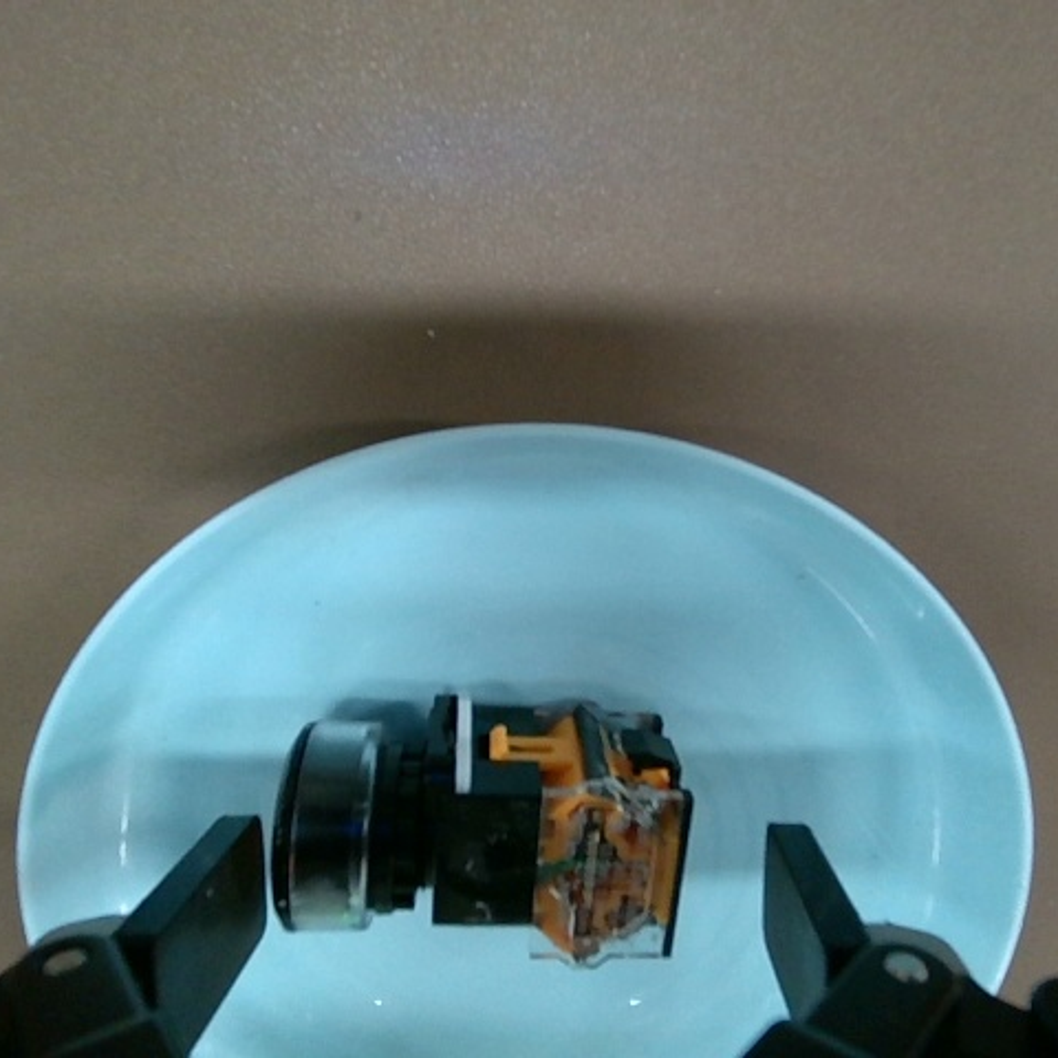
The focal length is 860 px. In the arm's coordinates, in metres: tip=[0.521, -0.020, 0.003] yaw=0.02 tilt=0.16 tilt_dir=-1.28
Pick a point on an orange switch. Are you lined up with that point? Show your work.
Orange switch: at (486, 829)
Spot straight below the gripper: (522, 843)
Gap right in the picture ≈ -0.006 m
Gap up in the picture ≈ 0.017 m
Picture right, in the arm's axes = (cos(yaw), sin(yaw)) = (cos(0.02), sin(0.02)) = (1.000, 0.020)
Picture up, in the arm's axes = (-sin(yaw), cos(yaw)) = (-0.020, 1.000)
Move = gap right × picture right + gap up × picture up = -0.006 × (1.000, 0.020) + 0.017 × (-0.020, 1.000) = (-0.006, 0.017) m
New position = tip + move = (0.521, -0.020) + (-0.006, 0.017) = (0.515, -0.003) m
Distance to move = √((-0.006)² + 0.017²) = 0.018 m
Lined up (within 0.02 m)? 0.018 < 0.02, so yes
